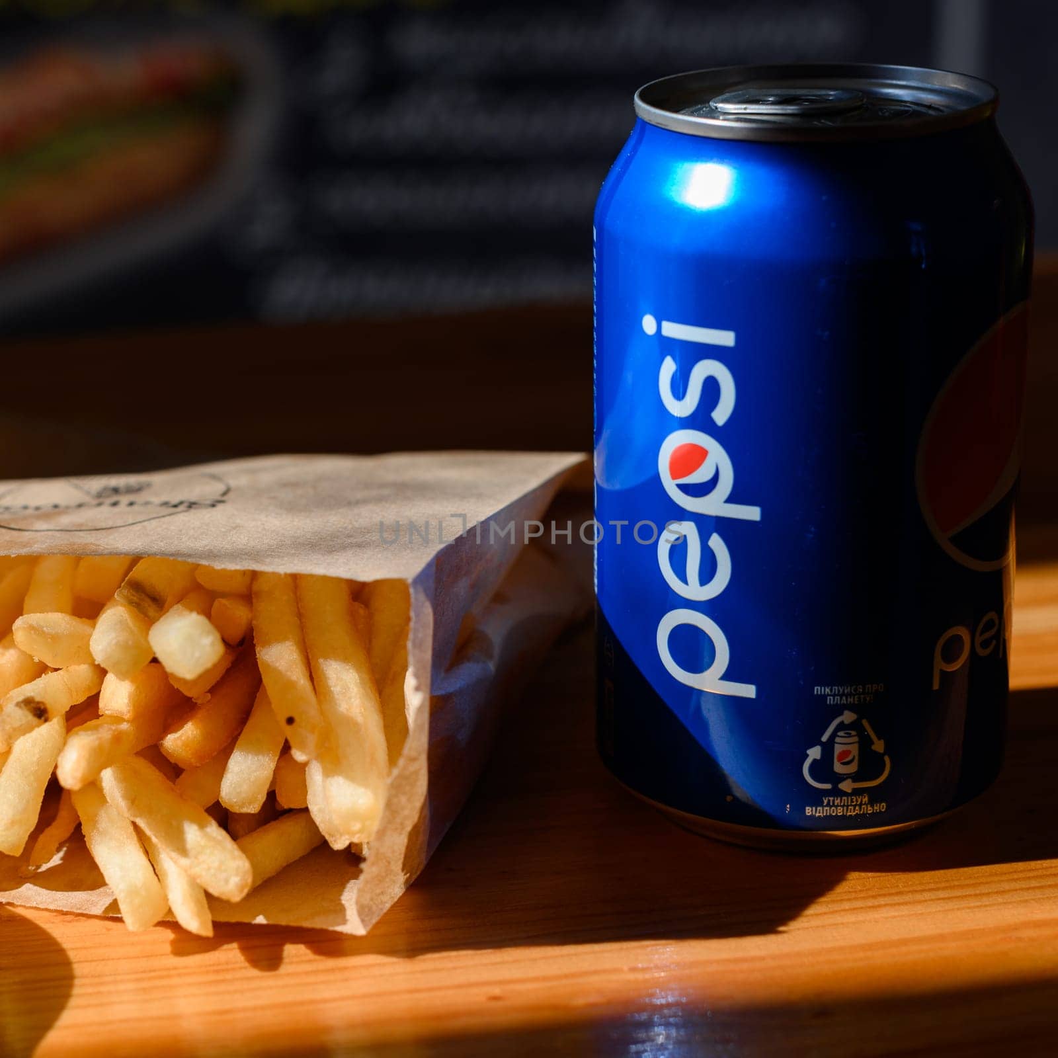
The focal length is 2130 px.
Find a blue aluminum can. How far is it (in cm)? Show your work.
Pixel: (807, 447)
Edge pixels: (796, 844), (822, 66)
Apparent span = √((822 − 796)² + (844 − 66)²) = 778 px
True span ≈ 11.5 cm
Distance from the camera = focal length × true span ÷ apparent span = 2130 × 11.5 ÷ 778 = 31.5 cm
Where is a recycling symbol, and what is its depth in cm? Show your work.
Pixel: (846, 754)
Edge pixels: (805, 781), (876, 734)
Apparent span = √((876 − 805)² + (781 − 734)²) = 85 px
True span ≈ 1.3 cm
Distance from the camera = focal length × true span ÷ apparent span = 2130 × 1.3 ÷ 85 = 32.6 cm
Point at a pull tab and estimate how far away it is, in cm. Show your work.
Pixel: (788, 102)
Edge pixels: (710, 103), (865, 100)
Apparent span = √((865 − 710)² + (103 − 100)²) = 155 px
True span ≈ 2.3 cm
Distance from the camera = focal length × true span ÷ apparent span = 2130 × 2.3 ÷ 155 = 31.6 cm
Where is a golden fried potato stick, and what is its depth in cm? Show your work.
Pixel: (345, 710)
Edge pixels: (324, 576), (362, 844)
Apparent span = √((362 − 324)² + (844 − 576)²) = 271 px
True span ≈ 4.0 cm
Distance from the camera = focal length × true span ÷ apparent span = 2130 × 4.0 ÷ 271 = 31.4 cm
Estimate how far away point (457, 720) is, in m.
0.341
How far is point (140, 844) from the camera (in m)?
0.321
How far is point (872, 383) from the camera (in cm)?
30.5
